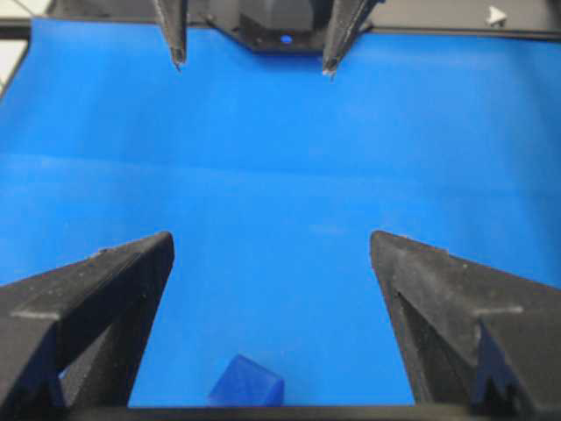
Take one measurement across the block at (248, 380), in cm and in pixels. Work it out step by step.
Real size ≈ 4.4 cm
Edges: (217, 380), (284, 380)
Size in pixels = 284 − 217 = 67 px
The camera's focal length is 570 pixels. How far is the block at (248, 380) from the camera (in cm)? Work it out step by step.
Distance from the camera = focal length × real size ÷ size in pixels = 570 × 4.4 ÷ 67 = 37.4 cm
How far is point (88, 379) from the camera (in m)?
0.119
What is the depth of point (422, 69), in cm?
64.1
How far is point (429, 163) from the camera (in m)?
0.554
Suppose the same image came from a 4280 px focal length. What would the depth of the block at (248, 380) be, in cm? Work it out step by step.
Distance from the camera = focal length × real size ÷ size in pixels = 4280 × 4.4 ÷ 67 = 281.1 cm
